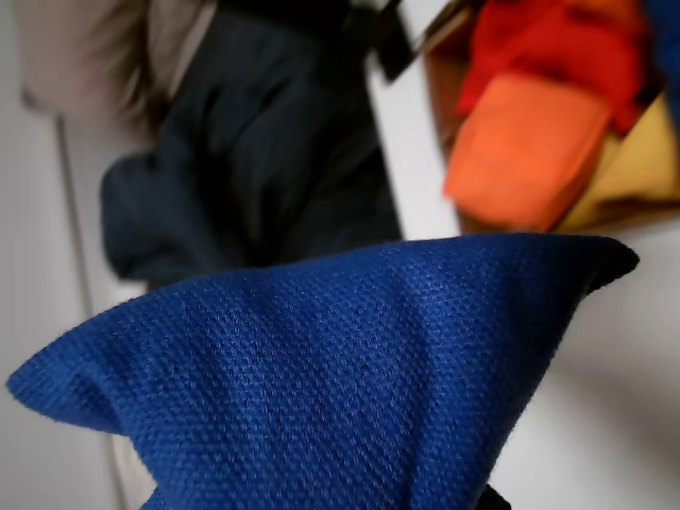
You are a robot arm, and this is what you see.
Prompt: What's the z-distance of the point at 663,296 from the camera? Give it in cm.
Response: 23.2

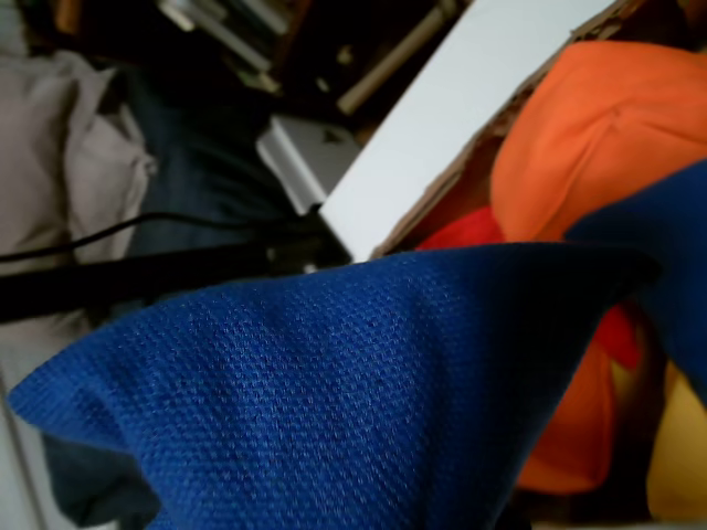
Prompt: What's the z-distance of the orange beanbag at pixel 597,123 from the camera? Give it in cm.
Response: 10.8

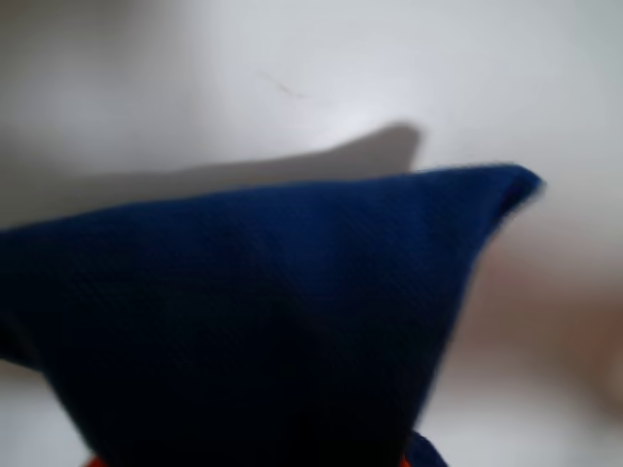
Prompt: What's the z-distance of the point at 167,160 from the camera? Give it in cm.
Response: 7.4

